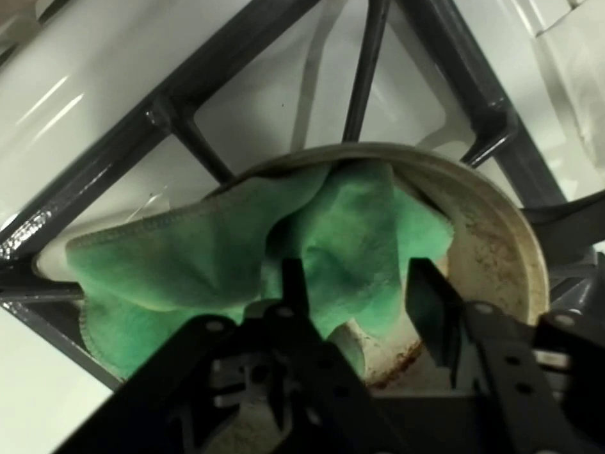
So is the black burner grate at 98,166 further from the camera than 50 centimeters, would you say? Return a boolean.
False

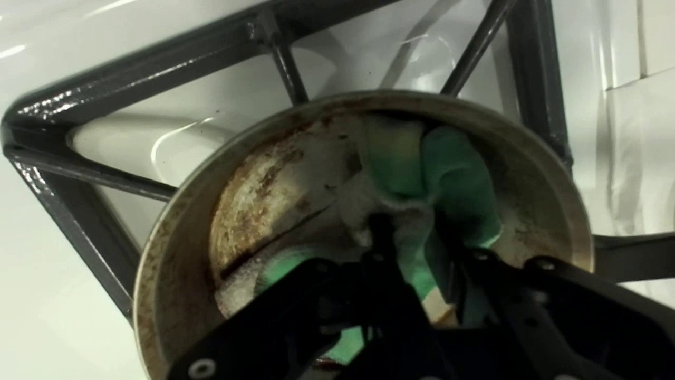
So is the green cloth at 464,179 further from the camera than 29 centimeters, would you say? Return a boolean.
False

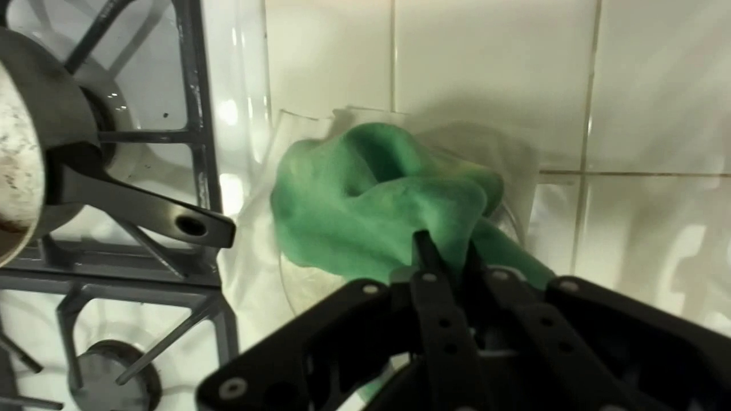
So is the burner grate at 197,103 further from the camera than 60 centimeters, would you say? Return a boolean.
False

